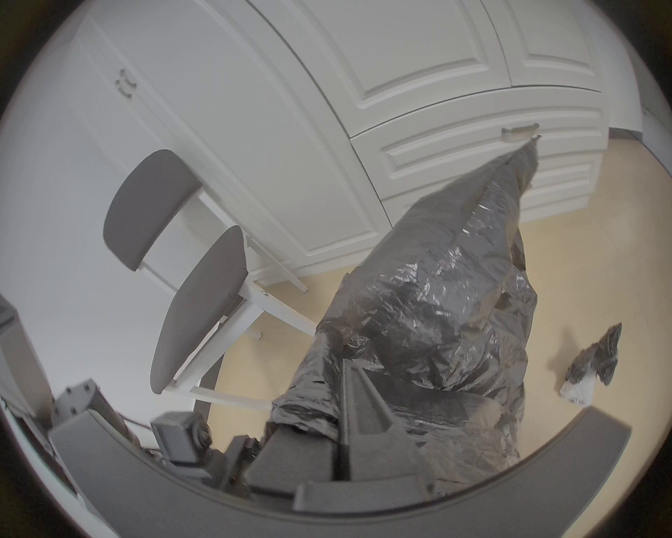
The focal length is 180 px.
From this vantage point, how far off is the spot at (327, 118)? Use a full sentence.

The distance between the lens and the spot at (327, 118) is 0.326 meters.

Say which is nearer to the lens: the spot at (260, 195) or the spot at (421, 191). Use a full sentence.

Measured from the camera, the closer of the spot at (260, 195) and the spot at (421, 191) is the spot at (421, 191).

Give the depth of the spot at (236, 255) relative to the camera. Use a full sentence.

From the viewpoint of this photo, the spot at (236, 255) is 0.338 meters away.

State how much farther from the camera the spot at (344, 242) is than the spot at (218, 157). Use a full sentence.

Subtracting the depth of the spot at (218, 157) from that of the spot at (344, 242) gives 0.242 meters.

